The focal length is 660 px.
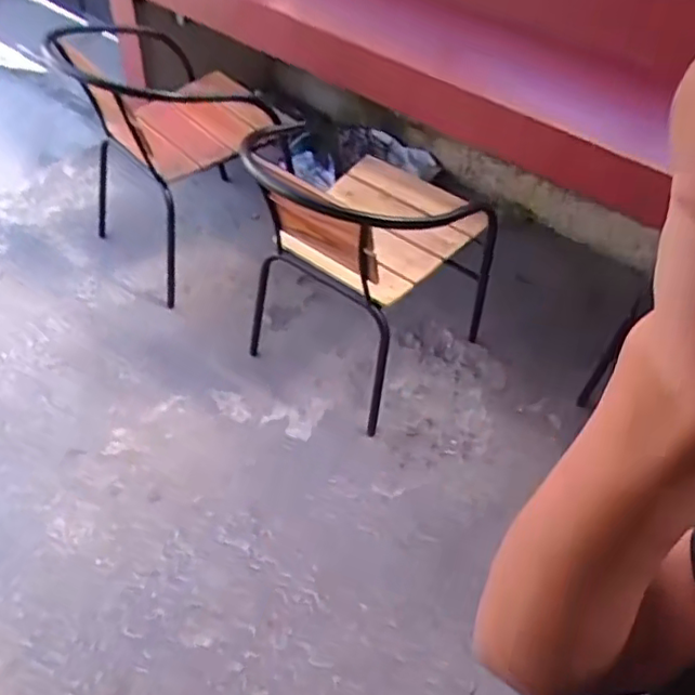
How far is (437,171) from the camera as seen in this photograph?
2.413m

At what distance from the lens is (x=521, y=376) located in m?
1.865

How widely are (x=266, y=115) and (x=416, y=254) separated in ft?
2.032

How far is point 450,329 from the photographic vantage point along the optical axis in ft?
6.254

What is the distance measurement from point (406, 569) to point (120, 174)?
1.442m

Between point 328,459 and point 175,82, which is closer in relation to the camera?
point 328,459

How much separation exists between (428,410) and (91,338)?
97.3 cm

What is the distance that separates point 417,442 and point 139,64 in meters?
1.738

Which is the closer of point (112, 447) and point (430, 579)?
point (430, 579)

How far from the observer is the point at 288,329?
1.933 metres

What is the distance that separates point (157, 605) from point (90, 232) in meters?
1.348

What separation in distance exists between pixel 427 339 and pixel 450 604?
30.57 inches

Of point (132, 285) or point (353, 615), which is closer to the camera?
point (353, 615)

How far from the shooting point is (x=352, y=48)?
1.735 m

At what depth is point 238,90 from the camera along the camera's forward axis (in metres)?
2.043

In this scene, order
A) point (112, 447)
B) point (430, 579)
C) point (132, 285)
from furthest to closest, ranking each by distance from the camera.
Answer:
point (132, 285)
point (112, 447)
point (430, 579)

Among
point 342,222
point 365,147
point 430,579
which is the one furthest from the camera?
point 365,147

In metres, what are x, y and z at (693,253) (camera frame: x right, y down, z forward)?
(0.057, -0.015, 0.108)

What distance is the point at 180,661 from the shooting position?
130.9 cm

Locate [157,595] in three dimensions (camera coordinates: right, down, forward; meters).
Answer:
(-0.401, 0.525, 1.387)

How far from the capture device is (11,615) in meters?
1.326

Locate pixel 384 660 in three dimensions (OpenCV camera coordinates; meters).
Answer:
(0.076, 0.638, 1.337)

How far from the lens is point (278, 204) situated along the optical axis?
1.421 meters
